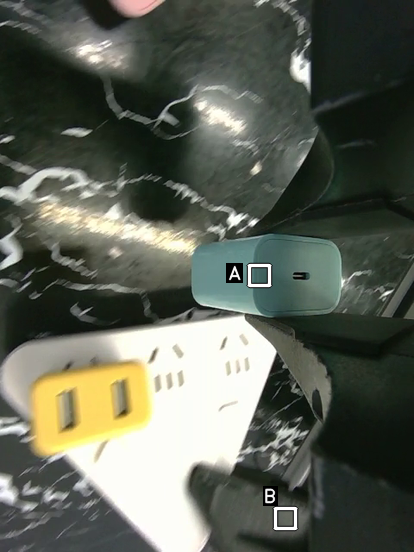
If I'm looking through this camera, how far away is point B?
Seen from the camera, point B lies at a depth of 172 millimeters.

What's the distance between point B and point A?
Point A lies at a distance from point B of about 142 millimeters.

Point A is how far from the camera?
From the viewpoint of this photo, point A is 110 millimeters away.

